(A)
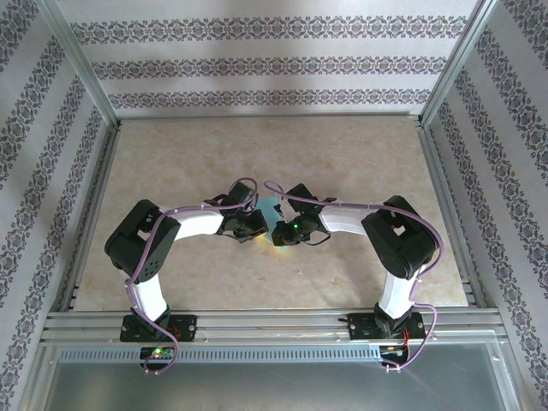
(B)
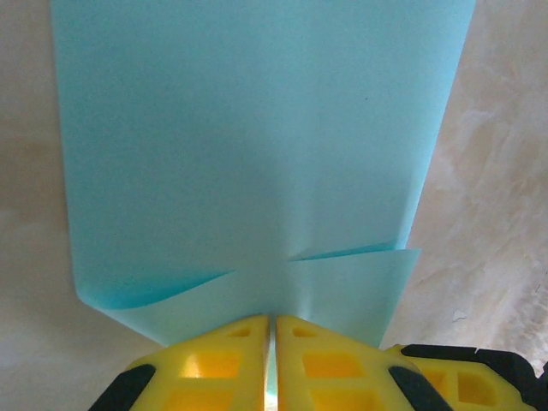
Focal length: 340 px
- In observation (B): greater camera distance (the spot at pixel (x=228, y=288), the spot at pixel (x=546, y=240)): The spot at pixel (x=546, y=240)
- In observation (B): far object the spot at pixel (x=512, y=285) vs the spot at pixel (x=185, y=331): The spot at pixel (x=512, y=285)
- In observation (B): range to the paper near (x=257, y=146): 7cm
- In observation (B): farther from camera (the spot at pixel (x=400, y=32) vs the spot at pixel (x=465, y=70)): The spot at pixel (x=465, y=70)
